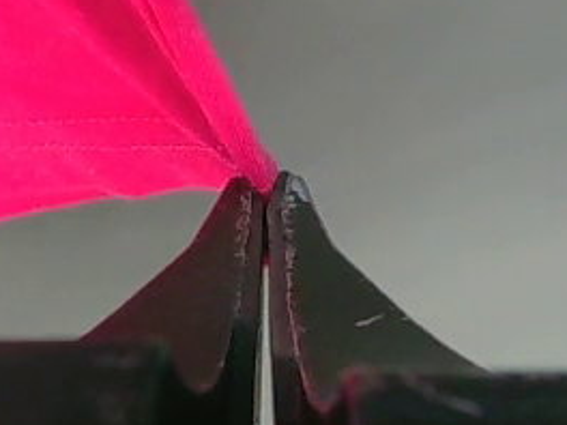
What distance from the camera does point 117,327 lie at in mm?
87

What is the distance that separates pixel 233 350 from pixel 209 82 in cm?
11.3

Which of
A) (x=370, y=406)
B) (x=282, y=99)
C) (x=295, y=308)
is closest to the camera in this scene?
(x=370, y=406)

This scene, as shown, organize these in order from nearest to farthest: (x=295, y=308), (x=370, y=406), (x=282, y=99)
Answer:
1. (x=370, y=406)
2. (x=295, y=308)
3. (x=282, y=99)

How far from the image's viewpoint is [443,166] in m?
0.221

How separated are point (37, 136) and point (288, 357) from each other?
0.414ft

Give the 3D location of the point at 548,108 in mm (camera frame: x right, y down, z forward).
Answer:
(67, -27, 212)

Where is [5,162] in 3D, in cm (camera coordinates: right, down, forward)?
(-6.5, -1.2, 19.4)

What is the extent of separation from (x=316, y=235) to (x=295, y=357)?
0.041 meters

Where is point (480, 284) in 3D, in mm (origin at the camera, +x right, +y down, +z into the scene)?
(57, 20, 251)

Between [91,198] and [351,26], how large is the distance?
7.6 cm

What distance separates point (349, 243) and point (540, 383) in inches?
7.90

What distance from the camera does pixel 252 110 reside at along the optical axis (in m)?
0.202

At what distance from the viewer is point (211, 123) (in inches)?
7.43

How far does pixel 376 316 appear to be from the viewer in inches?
3.53

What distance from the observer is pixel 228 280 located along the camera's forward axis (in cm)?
10.0

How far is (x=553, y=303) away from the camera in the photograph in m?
0.261

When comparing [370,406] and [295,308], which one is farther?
[295,308]

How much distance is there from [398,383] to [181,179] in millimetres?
171

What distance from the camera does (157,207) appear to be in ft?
0.718

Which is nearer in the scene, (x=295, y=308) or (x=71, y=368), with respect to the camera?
(x=71, y=368)

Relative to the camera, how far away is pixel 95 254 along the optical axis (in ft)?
0.745
